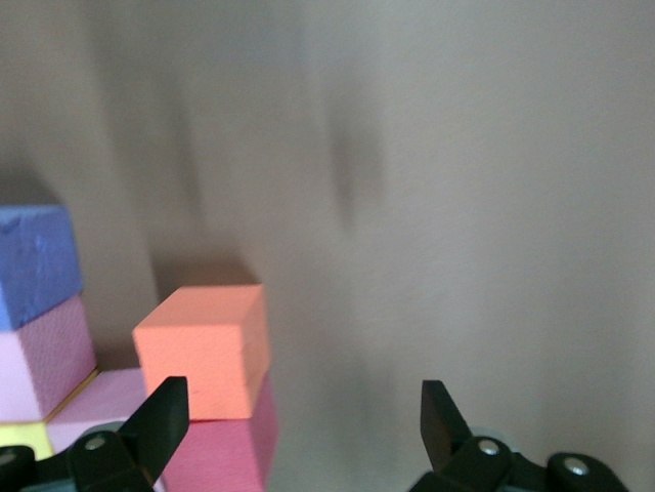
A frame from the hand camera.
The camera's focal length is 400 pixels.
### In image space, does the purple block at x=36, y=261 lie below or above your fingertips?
In the picture, the purple block at x=36, y=261 is above the fingertips.

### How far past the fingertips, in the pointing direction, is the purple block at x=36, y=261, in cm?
7.4 centimetres or so.

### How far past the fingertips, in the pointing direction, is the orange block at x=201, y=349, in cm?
5.2 centimetres or so.

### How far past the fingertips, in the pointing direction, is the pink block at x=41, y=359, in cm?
7.1 centimetres or so.

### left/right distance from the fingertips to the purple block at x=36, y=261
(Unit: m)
Maybe 0.165 metres left.

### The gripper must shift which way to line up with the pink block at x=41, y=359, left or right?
The pink block at x=41, y=359? left.

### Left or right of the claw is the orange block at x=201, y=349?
It's left for the orange block at x=201, y=349.

